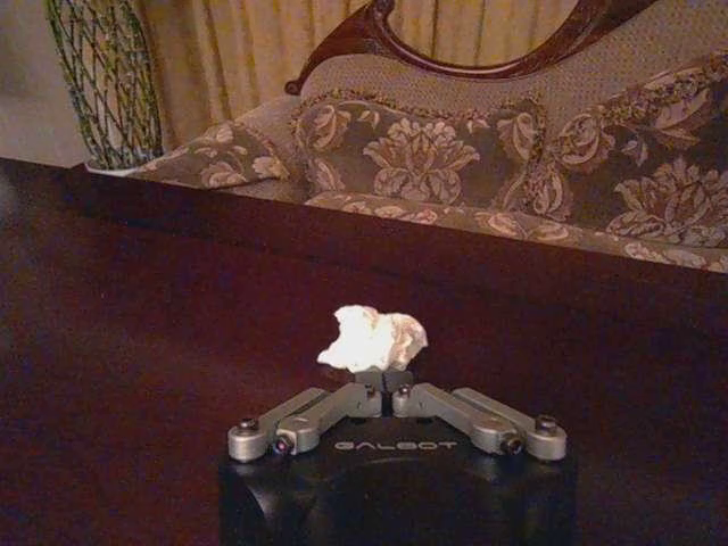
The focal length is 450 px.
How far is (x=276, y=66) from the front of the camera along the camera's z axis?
2093 millimetres

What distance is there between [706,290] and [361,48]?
4.457ft

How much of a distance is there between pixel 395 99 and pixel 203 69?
134.3cm

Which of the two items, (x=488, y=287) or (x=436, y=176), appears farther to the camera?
(x=436, y=176)

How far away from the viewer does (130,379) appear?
23.9cm

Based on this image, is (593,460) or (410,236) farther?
(410,236)

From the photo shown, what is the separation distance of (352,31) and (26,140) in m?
1.793

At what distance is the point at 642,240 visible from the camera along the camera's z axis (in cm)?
108.0

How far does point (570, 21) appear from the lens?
1.221m

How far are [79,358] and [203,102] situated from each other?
2325mm

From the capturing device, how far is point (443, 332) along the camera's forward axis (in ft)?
0.866

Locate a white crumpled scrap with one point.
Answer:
[373,338]

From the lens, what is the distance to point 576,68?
48.41 inches

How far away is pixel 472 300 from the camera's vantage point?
28.6 centimetres

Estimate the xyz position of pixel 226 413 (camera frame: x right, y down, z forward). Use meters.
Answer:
(-0.065, 0.068, 0.220)

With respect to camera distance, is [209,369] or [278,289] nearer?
[209,369]

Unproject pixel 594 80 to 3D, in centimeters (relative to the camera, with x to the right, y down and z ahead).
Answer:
(63.8, -53.0, 119.5)

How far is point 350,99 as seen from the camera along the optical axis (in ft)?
4.160
